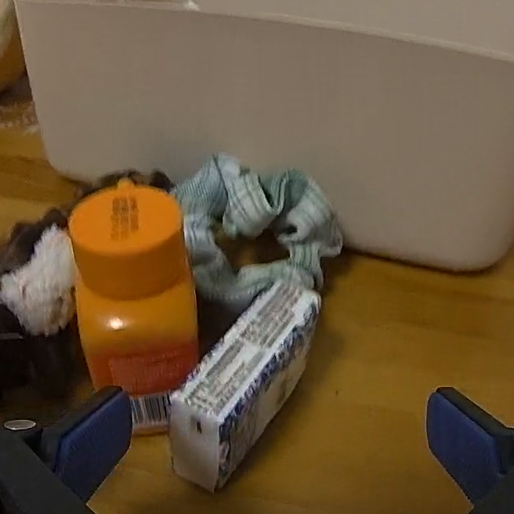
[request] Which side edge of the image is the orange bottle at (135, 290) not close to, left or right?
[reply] right
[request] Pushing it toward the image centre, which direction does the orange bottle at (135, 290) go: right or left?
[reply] right
